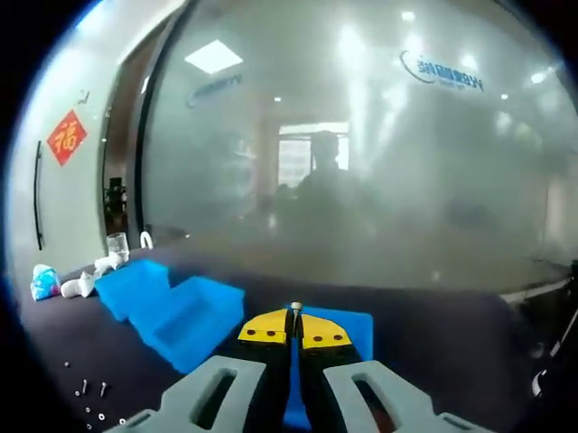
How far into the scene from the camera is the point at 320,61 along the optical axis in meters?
0.334

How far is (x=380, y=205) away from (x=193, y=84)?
27.20 inches

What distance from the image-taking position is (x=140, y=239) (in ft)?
2.002

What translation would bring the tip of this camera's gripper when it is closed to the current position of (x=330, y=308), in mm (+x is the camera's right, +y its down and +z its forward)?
(45, 101, 190)

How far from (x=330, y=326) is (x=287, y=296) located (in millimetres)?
295

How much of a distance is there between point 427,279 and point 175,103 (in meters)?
0.953

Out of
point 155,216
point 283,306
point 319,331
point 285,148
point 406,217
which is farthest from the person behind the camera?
point 155,216

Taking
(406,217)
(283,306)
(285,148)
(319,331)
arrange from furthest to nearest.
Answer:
(285,148), (406,217), (283,306), (319,331)

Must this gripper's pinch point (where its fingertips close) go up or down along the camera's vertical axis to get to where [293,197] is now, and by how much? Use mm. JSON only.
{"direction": "up", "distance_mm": 112}

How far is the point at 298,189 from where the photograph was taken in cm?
41.5

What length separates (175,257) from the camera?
1.663 ft

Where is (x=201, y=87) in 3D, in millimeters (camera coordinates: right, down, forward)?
(-316, -438, 442)

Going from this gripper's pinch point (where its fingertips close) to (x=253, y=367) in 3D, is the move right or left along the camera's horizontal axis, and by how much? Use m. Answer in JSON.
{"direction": "left", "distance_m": 0.028}

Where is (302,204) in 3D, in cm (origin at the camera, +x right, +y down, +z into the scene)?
(0.5, -4.0, 41.9)

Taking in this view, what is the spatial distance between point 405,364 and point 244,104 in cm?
61.7

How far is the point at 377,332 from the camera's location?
0.245 metres

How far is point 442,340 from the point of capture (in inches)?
7.48

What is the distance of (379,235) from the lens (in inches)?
14.99

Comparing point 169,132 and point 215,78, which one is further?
point 169,132

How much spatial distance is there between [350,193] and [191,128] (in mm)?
516

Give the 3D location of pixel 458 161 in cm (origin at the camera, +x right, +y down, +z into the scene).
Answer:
(34.3, -13.3, 29.2)

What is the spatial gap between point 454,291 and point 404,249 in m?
0.177

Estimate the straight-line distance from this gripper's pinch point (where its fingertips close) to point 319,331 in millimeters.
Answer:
46

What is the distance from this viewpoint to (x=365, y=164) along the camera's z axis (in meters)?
0.361

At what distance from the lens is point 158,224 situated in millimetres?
615

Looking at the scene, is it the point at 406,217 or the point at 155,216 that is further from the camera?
the point at 155,216

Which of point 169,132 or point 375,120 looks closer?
point 375,120
